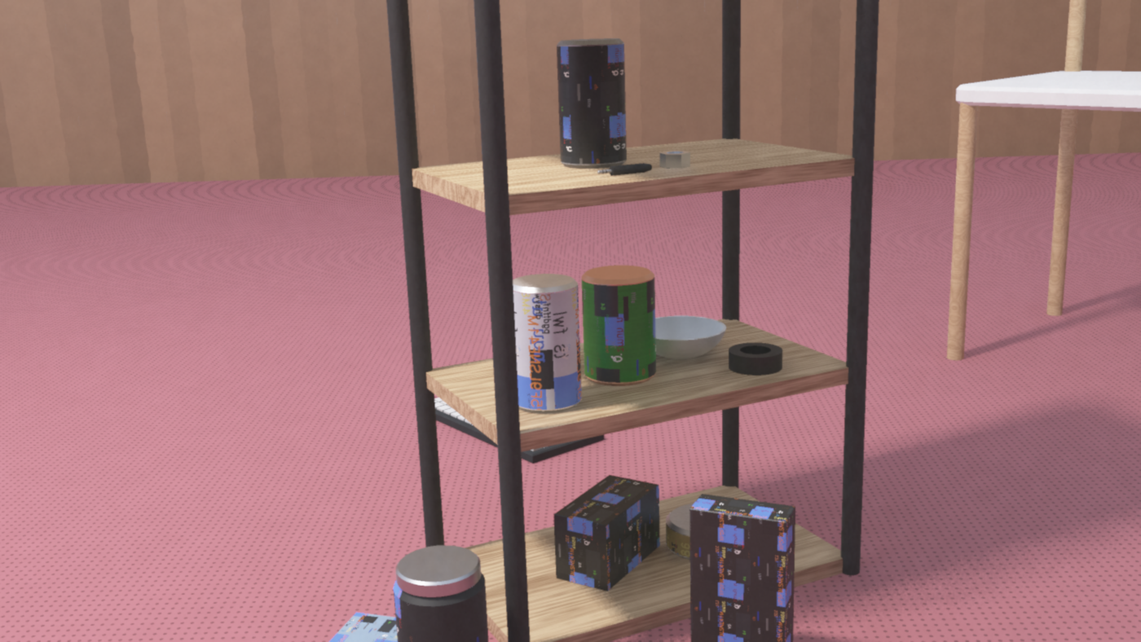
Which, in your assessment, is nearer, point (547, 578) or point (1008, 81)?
point (547, 578)

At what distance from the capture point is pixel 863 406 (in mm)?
1212

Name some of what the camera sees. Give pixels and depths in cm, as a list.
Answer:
- bowl (687, 331): 130.7 cm

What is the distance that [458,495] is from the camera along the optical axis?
1503 mm

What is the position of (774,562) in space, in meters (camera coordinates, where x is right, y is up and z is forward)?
(0.180, -0.214, 1.030)

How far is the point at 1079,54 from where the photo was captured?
211.3 cm

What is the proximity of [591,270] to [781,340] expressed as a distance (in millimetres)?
258

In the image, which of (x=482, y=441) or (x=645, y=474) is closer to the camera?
(x=645, y=474)

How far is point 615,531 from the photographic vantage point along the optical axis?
47.53 inches

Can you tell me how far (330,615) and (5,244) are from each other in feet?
8.577

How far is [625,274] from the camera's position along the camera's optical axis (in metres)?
1.161

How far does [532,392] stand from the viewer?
1.093 m

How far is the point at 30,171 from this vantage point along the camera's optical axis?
4548mm

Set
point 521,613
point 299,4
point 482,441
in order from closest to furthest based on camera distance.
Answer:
point 521,613
point 482,441
point 299,4

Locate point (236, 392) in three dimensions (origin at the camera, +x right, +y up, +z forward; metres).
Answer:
(-0.559, -0.120, 1.953)

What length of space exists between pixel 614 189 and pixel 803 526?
551 mm

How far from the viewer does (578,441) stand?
1.645 metres

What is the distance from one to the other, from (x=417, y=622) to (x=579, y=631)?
0.198 m
